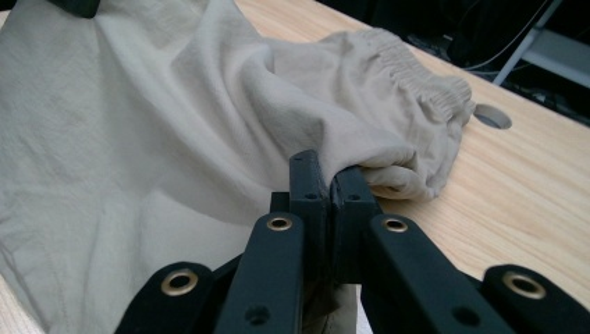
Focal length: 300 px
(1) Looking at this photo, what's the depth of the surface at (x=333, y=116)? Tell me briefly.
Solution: Approximately 11.8 centimeters.
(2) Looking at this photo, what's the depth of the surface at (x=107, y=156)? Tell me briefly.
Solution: Approximately 17.5 centimeters.
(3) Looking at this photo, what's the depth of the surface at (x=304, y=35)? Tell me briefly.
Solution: Approximately 45.9 centimeters.
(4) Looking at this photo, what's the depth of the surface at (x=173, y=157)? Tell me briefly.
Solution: Approximately 15.8 centimeters.
